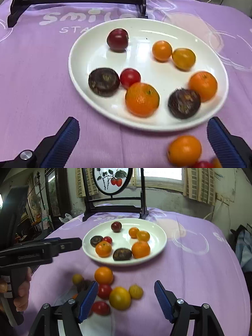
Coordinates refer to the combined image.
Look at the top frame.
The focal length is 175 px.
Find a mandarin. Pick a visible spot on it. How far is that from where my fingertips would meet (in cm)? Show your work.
Where the fingertips would meet: pixel (142, 118), depth ~ 13.1 cm
Mandarin: pixel (142, 99), depth ~ 20.6 cm
Ahead = object depth - fingertip depth = 20.6 - 13.1 = 7.5 cm
Right of the fingertips ~ 0.0 cm
Down from the fingertips ~ -0.3 cm
Distance = sqrt(ahead**2 + right**2 + down**2) = sqrt(7.5**2 + 0.0**2 + (-0.3)**2) = 7.5 cm
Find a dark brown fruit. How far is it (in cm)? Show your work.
Position in the image: (184, 103)
Edge pixels: (172, 93), (195, 114)
Size in the image = sqrt((195 - 172)**2 + (114 - 93)**2) = 31 px
Actual size ~ 4.1 cm
Distance from the camera = focal length * actual size / size in the image = 175 * 4.1 / 31 = 23.1 cm
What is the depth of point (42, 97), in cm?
22.0
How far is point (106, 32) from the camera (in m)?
0.325
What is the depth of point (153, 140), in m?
0.206
